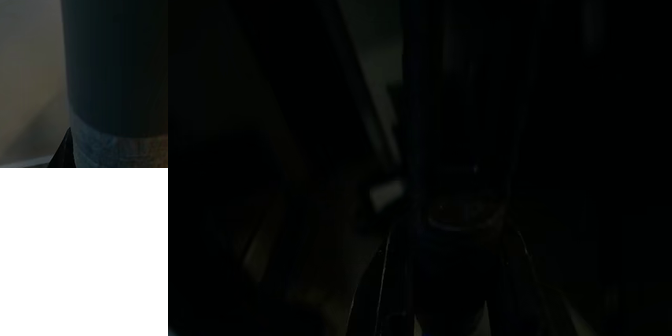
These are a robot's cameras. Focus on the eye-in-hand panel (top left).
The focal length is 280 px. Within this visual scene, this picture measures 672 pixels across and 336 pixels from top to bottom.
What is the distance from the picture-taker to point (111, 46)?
4.8cm

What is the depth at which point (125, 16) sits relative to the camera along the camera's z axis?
0.04 m

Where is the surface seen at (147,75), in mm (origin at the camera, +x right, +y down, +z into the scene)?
(11, -1, 48)

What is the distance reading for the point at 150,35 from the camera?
4.5 centimetres

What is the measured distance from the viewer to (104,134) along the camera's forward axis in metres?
0.05

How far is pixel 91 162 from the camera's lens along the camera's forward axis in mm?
59

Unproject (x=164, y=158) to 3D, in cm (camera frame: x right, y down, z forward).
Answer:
(1.6, 1.5, 5.5)

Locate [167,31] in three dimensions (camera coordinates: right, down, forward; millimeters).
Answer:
(13, -8, 44)

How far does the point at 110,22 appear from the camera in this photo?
0.05 metres

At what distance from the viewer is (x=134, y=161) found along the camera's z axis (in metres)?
0.05

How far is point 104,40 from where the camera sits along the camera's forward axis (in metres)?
0.05

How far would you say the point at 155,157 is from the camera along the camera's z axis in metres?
0.05
